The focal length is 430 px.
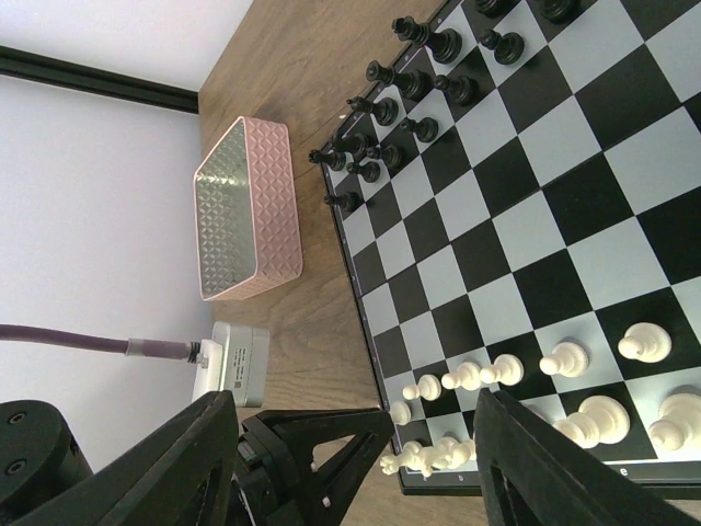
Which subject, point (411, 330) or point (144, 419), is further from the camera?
point (144, 419)

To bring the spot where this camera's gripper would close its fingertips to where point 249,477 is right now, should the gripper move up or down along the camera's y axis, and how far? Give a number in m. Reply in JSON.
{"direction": "down", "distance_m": 0.065}

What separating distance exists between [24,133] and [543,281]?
0.731 m

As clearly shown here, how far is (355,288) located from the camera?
0.336 metres

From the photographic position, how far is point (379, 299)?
31.3cm

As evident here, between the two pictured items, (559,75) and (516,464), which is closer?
(516,464)

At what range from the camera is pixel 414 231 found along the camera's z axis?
284 mm

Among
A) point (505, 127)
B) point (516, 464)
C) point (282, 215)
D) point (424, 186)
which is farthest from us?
point (282, 215)

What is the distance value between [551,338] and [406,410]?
0.117 m

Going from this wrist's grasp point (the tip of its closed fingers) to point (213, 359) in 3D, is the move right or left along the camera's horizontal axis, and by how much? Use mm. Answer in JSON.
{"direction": "left", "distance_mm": 67}

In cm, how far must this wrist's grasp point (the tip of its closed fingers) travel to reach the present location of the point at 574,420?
12.0

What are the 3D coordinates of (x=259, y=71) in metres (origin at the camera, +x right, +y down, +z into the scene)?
(-0.109, -0.234, 0.521)

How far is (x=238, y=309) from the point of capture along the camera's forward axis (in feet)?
1.870

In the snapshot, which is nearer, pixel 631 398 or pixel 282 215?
pixel 631 398

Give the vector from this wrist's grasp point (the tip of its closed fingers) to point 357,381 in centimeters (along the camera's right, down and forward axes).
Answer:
(0.6, 6.6, 26.5)

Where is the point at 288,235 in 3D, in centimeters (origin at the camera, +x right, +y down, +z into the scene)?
(-6.0, -2.8, 42.9)

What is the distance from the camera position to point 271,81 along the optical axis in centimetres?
49.5

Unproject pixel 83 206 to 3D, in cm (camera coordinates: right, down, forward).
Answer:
(-40.3, -8.6, 64.5)

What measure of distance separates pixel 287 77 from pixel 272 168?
0.359 feet

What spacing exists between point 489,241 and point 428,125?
0.083 metres

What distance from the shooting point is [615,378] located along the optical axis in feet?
0.605

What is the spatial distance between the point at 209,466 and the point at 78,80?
0.766 metres

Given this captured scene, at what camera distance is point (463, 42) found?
0.822 feet

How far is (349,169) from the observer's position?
302 millimetres

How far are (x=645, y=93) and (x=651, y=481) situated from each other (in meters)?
0.160

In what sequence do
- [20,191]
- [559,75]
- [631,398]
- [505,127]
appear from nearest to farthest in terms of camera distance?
[631,398], [559,75], [505,127], [20,191]

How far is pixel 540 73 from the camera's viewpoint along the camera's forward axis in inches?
8.35
